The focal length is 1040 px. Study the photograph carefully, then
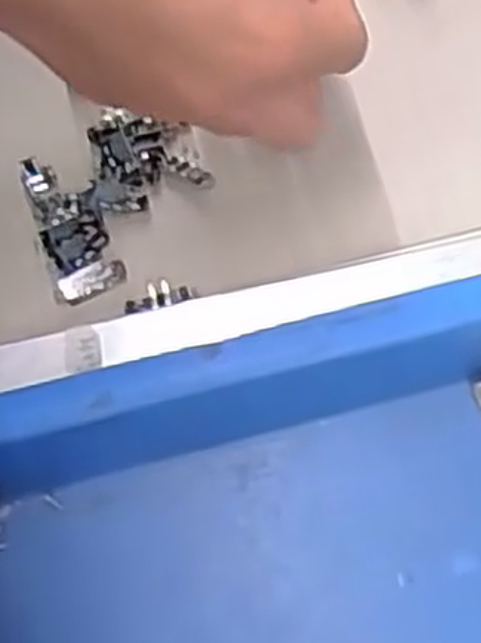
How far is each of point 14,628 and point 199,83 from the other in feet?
0.607

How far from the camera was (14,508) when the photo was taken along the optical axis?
0.367m

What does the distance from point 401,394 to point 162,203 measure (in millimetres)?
116

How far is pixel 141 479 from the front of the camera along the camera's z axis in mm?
366

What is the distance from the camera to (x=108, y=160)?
39.9cm

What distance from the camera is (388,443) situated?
365 mm

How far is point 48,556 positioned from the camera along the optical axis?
1.179 ft

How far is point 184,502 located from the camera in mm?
363

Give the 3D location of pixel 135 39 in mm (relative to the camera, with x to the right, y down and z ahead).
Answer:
(-30, -79, 288)

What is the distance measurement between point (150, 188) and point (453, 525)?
6.52 inches

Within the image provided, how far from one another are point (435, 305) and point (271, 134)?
0.080 m

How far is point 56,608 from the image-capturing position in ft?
1.162

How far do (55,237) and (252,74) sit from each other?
4.72 inches

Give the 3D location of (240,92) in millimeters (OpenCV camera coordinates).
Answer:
(0, -71, 317)

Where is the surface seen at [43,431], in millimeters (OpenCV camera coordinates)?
(-62, 34, 340)

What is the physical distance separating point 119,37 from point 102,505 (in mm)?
161

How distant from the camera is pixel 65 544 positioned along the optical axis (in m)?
0.360

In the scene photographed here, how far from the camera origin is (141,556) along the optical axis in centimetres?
35.8
